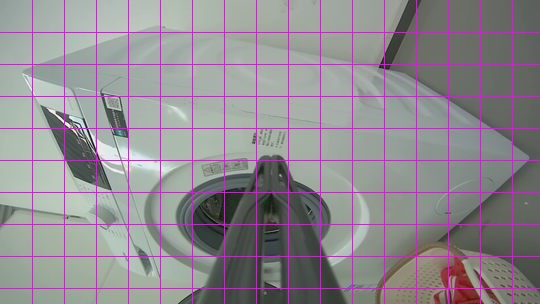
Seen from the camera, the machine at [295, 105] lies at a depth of 0.335 m.
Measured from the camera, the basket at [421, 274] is 0.480 m away.
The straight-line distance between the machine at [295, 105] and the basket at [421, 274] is 0.510 m.
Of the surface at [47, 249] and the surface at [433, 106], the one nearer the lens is the surface at [433, 106].
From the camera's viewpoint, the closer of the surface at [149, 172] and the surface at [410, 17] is the surface at [149, 172].
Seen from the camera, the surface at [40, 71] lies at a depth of 0.273 m.
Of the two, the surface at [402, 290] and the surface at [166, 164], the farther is the surface at [402, 290].
